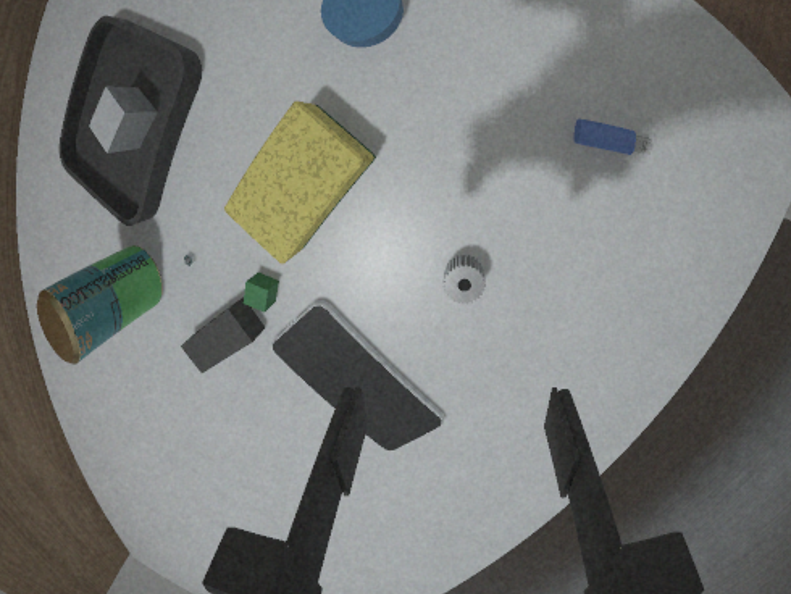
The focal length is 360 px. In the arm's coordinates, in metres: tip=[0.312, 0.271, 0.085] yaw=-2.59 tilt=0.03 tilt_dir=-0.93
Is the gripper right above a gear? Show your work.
Gear: pixel (464, 270)
Spot straight below the gripper: (457, 269)
Offset right in the picture ≈ 0.004 m
Offset up in the picture ≈ 0.000 m
Picture right, in the arm's axes = (cos(yaw), sin(yaw)) = (cos(-2.59), sin(-2.59)) = (-0.852, -0.524)
Picture up, in the arm's axes = (-sin(yaw), cos(yaw)) = (0.524, -0.852)
Move = offset right × picture right + offset up × picture up = 0.004 × (-0.852, -0.524) + 0.000 × (0.524, -0.852) = (-0.003, -0.002) m
Goal = tip + move = (0.312, 0.271) + (-0.003, -0.002) = (0.309, 0.269) m
Distance to move = √((-0.003)² + (-0.002)²) = 0.004 m
Lined up (within 0.02 m)? 0.004 < 0.02, so yes
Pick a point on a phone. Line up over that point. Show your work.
Phone: pixel (351, 363)
Spot straight below the gripper: (457, 269)
Offset right in the picture ≈ -0.087 m
Offset up in the picture ≈ -0.088 m
Picture right, in the arm's axes = (cos(yaw), sin(yaw)) = (cos(-2.59), sin(-2.59)) = (-0.852, -0.524)
Picture up, in the arm's axes = (-sin(yaw), cos(yaw)) = (0.524, -0.852)
Move = offset right × picture right + offset up × picture up = -0.087 × (-0.852, -0.524) + (-0.088) × (0.524, -0.852) = (0.028, 0.121) m
Goal = tip + move = (0.312, 0.271) + (0.028, 0.121) = (0.340, 0.392) m
Distance to move = √(0.028² + 0.121²) = 0.124 m
Lined up already (within 0.02 m)? 0.124 ≥ 0.02, so no
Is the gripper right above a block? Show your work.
Block: pixel (223, 336)
Spot straight below the gripper: (457, 269)
Offset right in the picture ≈ -0.196 m
Offset up in the picture ≈ -0.060 m
Picture right, in the arm's axes = (cos(yaw), sin(yaw)) = (cos(-2.59), sin(-2.59)) = (-0.852, -0.524)
Picture up, in the arm's axes = (-sin(yaw), cos(yaw)) = (0.524, -0.852)
Move = offset right × picture right + offset up × picture up = -0.196 × (-0.852, -0.524) + (-0.060) × (0.524, -0.852) = (0.136, 0.154) m
Goal = tip + move = (0.312, 0.271) + (0.136, 0.154) = (0.448, 0.425) m
Distance to move = √(0.136² + 0.154²) = 0.205 m
Lined up (within 0.02 m)? 0.205 ≥ 0.02, so no
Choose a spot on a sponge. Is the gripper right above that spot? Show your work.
Sponge: pixel (297, 179)
Spot straight below the gripper: (457, 269)
Offset right in the picture ≈ -0.098 m
Offset up in the picture ≈ 0.064 m
Picture right, in the arm's axes = (cos(yaw), sin(yaw)) = (cos(-2.59), sin(-2.59)) = (-0.852, -0.524)
Picture up, in the arm's axes = (-sin(yaw), cos(yaw)) = (0.524, -0.852)
Move = offset right × picture right + offset up × picture up = -0.098 × (-0.852, -0.524) + 0.064 × (0.524, -0.852) = (0.117, -0.003) m
Goal = tip + move = (0.312, 0.271) + (0.117, -0.003) = (0.429, 0.268) m
Distance to move = √(0.117² + (-0.003)²) = 0.117 m
Lined up (within 0.02 m)? 0.117 ≥ 0.02, so no
